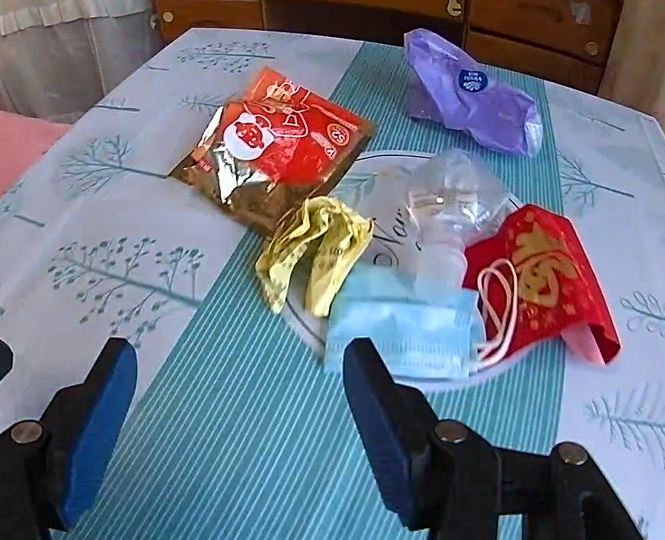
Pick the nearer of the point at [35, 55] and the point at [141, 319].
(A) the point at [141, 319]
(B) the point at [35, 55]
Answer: A
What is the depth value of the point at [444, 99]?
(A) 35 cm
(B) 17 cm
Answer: A
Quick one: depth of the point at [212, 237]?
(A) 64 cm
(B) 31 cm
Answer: B
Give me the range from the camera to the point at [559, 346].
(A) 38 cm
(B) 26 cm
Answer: B
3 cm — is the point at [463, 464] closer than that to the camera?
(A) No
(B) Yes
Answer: A
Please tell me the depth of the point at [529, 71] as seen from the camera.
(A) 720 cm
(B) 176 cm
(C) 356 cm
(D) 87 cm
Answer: D
